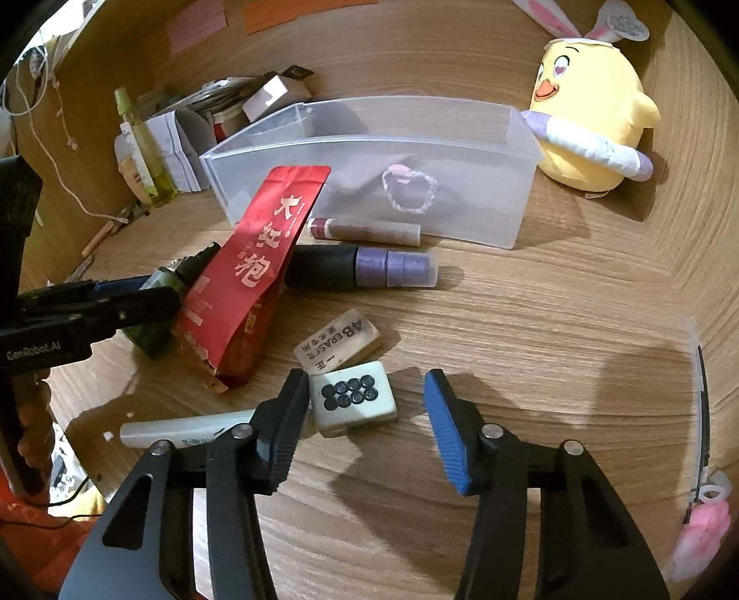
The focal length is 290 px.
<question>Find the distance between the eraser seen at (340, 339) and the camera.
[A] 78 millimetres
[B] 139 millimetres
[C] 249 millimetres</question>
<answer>[B]</answer>
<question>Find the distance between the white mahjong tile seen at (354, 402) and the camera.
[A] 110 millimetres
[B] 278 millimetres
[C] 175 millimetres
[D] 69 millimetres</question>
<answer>[A]</answer>
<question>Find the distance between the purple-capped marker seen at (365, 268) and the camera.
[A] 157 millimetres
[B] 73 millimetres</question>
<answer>[A]</answer>
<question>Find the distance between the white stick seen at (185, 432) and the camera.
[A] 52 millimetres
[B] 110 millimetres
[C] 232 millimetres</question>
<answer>[B]</answer>
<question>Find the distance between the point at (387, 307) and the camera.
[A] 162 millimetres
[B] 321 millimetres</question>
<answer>[A]</answer>
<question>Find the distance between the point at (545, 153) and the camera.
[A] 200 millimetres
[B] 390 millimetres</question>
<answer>[A]</answer>
